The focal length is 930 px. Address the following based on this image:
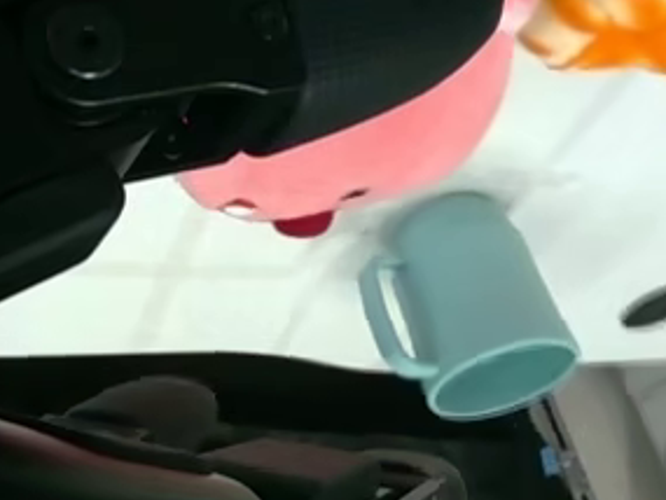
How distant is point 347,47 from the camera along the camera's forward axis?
3.85 inches

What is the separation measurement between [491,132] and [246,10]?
369mm

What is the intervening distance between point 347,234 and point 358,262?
0.032 meters

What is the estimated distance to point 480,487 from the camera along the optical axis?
3.354ft

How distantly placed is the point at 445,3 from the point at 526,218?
0.423 m

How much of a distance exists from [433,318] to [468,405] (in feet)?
0.194

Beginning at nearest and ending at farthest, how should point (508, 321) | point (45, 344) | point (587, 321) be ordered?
point (508, 321) → point (45, 344) → point (587, 321)

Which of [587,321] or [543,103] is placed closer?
[543,103]

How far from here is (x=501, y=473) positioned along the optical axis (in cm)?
105.1

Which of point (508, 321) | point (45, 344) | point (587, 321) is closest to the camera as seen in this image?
point (508, 321)

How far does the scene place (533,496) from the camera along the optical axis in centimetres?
107.2

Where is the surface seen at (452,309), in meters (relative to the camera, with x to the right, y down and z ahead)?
(0.056, 0.029, 0.440)

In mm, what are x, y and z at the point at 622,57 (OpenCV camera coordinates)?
(118, -79, 385)

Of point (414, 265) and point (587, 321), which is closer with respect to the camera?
point (414, 265)

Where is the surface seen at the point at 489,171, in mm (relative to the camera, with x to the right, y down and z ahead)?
(79, -39, 474)

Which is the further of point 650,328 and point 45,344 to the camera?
point 650,328

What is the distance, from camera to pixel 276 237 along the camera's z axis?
1.551 feet

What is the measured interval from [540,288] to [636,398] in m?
1.894

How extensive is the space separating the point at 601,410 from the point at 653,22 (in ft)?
6.608

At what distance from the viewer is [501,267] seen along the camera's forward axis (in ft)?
1.487

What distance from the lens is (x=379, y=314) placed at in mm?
445

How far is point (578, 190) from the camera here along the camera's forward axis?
51.2 cm

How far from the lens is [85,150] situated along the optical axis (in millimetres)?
82
